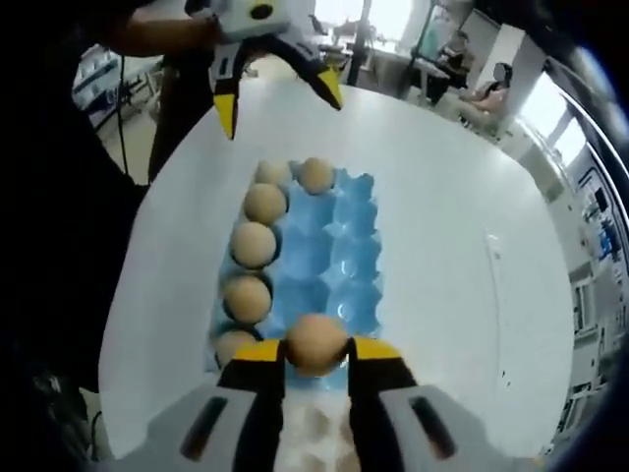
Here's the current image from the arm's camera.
(1) From the camera, how far is the blue egg tray? Reply in plain English.
Solution: About 203 millimetres from the camera.
(2) What distance separates the sixth from the camera? Reply in plain English.
Solution: Roughly 220 millimetres.
(3) If you stretched a string from the sixth seen at (x=315, y=175) straight to the blue egg tray seen at (x=349, y=258), how long would it be? Reply in plain English.
Solution: 97 millimetres or so.
(4) teleop here, will the sixth fit between the pads at 82 millimetres open? Yes or no?
Solution: Yes
